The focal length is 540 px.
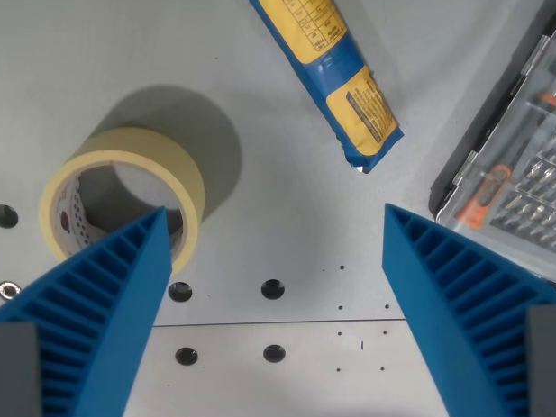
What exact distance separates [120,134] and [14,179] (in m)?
0.089

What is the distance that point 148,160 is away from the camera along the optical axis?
1.043 feet

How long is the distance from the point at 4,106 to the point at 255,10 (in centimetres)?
17.1

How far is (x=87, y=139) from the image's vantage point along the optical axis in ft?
1.183

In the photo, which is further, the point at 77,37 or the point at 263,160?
the point at 263,160

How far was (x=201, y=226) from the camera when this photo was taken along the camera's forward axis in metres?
0.391

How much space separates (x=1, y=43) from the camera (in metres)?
0.335

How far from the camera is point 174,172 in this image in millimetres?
327

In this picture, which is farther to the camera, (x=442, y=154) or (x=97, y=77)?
(x=442, y=154)

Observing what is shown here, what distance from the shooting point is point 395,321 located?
1.394 feet

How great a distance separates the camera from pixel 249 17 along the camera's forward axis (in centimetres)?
33.3

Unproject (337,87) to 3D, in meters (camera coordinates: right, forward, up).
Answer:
(0.035, 0.322, 0.071)

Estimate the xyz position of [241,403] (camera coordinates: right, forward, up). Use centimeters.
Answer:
(-3.0, 45.8, -16.3)

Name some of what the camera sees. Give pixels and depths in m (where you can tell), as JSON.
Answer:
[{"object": "blue bag", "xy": [335, 72], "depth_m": 0.318}, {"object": "clear bit case", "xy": [521, 170]}, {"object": "grey table", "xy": [286, 216], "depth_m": 0.388}]

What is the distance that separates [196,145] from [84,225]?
95 mm

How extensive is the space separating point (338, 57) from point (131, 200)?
173 mm

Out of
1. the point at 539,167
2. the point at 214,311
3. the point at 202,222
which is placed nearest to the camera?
the point at 539,167

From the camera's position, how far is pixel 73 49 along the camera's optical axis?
1.110ft
